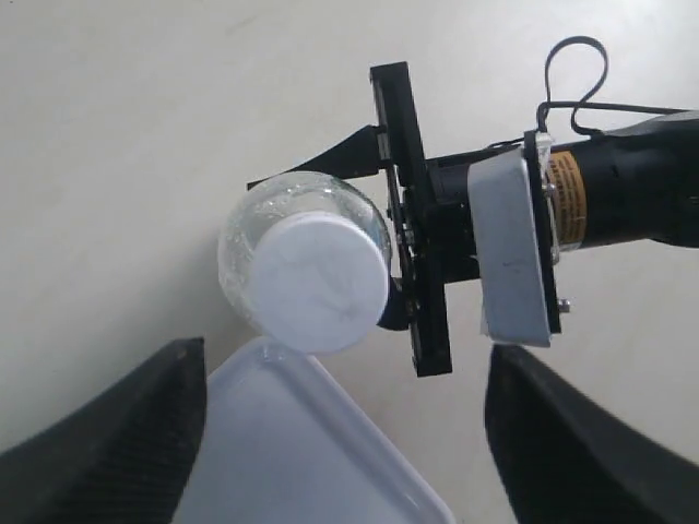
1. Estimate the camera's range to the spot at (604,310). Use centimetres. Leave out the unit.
45.3
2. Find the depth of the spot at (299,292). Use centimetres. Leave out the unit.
15.2
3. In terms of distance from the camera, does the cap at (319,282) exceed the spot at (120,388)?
Yes
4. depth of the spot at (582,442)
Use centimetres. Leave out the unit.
7.9
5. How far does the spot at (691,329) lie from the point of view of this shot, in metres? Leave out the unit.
0.475
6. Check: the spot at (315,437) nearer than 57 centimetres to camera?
Yes
